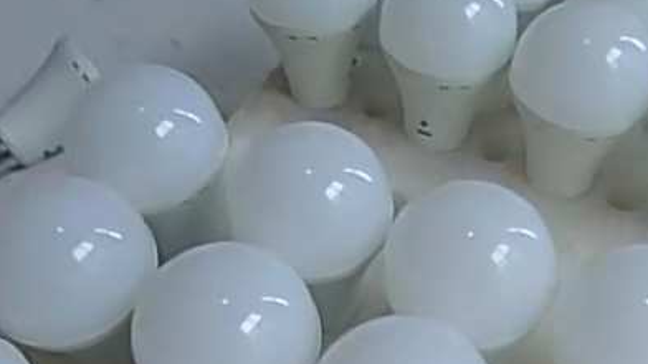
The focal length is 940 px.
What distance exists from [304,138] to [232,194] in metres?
0.038

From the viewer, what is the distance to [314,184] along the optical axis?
37.3 cm

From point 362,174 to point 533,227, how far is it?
0.071 meters

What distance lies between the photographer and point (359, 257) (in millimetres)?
371

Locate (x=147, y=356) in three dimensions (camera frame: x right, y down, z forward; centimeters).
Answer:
(-6.1, 6.1, 33.2)

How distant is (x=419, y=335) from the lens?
12.49 inches

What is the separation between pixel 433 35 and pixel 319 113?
90mm

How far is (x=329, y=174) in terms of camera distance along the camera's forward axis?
1.232 feet

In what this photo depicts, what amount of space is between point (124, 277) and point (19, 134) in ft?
0.793

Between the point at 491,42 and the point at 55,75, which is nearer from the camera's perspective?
the point at 491,42

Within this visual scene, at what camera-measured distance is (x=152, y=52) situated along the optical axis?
67.5 centimetres

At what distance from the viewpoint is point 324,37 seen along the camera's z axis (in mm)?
475

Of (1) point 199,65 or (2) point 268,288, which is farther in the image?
(1) point 199,65

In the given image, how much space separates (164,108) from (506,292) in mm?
166

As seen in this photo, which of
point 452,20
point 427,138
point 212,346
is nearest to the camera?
point 212,346

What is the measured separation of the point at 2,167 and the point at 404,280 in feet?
1.056

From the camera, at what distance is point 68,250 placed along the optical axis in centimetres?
35.9

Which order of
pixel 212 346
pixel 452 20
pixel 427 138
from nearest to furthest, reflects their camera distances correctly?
pixel 212 346, pixel 452 20, pixel 427 138

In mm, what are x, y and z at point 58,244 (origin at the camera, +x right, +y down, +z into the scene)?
(-98, 23, 359)

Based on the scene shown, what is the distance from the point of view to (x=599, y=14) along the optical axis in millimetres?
425

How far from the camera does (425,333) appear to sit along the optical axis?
31.8 centimetres

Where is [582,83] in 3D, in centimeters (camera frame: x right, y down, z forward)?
(11.7, -4.5, 42.2)

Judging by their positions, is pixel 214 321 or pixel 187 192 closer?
pixel 214 321
